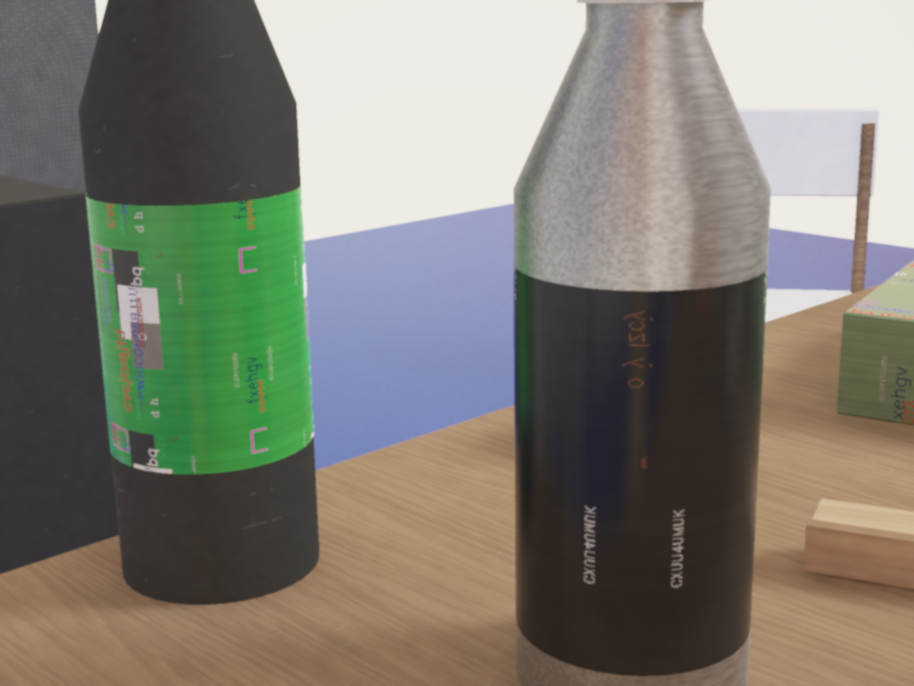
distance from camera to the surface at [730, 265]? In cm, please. 27.5
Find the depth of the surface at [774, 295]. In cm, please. 273.9
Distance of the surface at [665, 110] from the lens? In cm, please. 27.0
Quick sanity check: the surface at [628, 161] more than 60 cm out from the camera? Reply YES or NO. NO.
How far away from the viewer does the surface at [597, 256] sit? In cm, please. 27.3
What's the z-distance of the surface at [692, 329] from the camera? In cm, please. 27.5
